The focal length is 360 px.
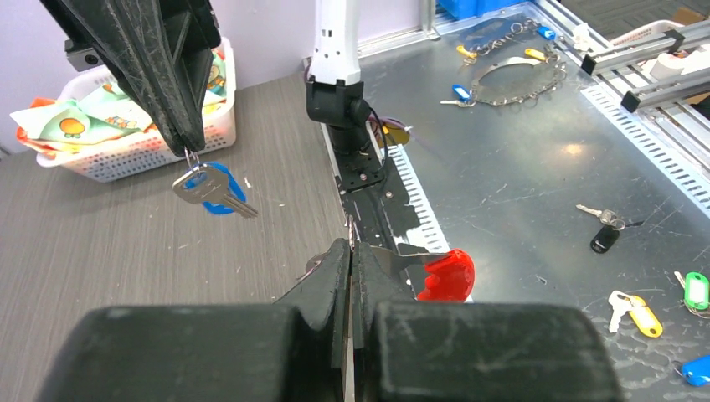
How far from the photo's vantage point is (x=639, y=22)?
2005 millimetres

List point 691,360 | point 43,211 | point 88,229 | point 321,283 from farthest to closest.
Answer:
point 43,211 → point 88,229 → point 691,360 → point 321,283

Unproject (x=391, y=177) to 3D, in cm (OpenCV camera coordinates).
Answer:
(6.0, -4.3, 59.5)

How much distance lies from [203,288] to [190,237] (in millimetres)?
102

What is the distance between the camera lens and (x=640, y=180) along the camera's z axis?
1.707 ft

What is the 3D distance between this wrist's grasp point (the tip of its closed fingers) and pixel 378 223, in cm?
40.2

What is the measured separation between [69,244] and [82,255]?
4.5cm

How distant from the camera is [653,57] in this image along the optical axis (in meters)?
0.652

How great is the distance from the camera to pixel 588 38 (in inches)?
27.42

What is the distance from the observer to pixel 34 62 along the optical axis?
0.699 m

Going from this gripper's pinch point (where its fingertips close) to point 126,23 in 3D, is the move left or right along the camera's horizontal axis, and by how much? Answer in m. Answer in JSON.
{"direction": "left", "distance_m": 0.088}

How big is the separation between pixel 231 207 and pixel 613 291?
46.7 cm

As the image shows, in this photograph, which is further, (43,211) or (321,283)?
(43,211)

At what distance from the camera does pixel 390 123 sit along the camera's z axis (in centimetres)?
66.7

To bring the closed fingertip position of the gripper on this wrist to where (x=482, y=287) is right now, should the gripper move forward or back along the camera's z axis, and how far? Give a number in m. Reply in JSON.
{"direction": "forward", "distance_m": 0.319}

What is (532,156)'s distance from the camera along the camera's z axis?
57.5cm

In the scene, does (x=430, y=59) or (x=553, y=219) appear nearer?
(x=553, y=219)

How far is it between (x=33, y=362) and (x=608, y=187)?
0.860 metres

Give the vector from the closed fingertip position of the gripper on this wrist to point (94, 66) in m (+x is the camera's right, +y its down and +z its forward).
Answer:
(-0.138, -0.092, 0.043)

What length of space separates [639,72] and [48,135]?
1.036m

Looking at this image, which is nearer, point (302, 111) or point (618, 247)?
point (618, 247)

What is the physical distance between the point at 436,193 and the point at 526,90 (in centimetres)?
28.5

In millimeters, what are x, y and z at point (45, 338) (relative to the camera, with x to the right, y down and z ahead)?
(-455, 199, 526)

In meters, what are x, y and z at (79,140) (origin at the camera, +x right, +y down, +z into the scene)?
(-0.485, -0.111, 0.632)

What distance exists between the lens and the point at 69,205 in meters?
0.678

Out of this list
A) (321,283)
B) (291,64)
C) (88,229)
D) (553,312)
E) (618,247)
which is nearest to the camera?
(553,312)

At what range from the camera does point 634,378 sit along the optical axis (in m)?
0.385
